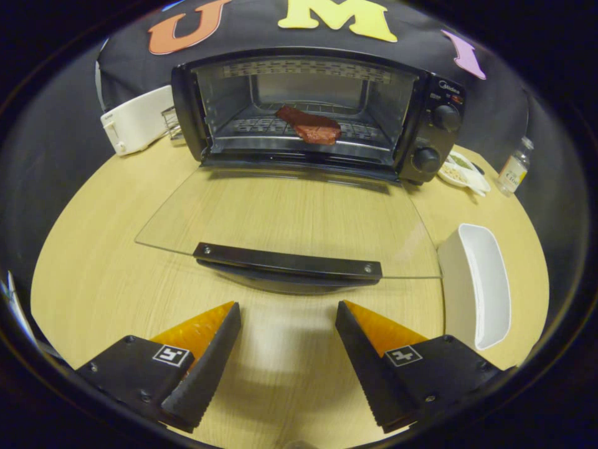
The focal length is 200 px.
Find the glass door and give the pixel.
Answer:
[285,218]

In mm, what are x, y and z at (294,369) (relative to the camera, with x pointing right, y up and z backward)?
(-1, -122, -109)

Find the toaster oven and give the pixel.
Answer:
(316, 112)

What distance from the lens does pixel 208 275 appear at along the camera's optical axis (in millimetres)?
165

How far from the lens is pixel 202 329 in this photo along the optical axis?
95 millimetres

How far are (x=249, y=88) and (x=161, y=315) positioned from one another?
47.5 centimetres

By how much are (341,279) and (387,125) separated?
25.6cm

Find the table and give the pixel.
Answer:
(92, 274)

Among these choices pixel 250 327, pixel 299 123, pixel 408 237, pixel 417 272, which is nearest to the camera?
pixel 250 327

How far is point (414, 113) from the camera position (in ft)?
0.542

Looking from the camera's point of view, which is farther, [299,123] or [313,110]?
[313,110]

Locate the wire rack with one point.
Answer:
[260,126]

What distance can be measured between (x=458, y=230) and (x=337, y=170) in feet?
0.558

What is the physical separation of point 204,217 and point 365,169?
21.5cm

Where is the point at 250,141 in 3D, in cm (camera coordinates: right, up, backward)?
(-6.5, 13.0, -24.7)

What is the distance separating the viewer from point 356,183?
0.893 feet

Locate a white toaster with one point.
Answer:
(136, 121)

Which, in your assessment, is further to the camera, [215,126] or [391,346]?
[215,126]

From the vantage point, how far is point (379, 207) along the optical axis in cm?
23.9

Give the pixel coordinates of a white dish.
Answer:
[478, 287]

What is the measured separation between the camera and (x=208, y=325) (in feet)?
0.331

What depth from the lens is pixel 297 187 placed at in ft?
0.852

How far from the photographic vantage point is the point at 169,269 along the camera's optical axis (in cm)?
16.4
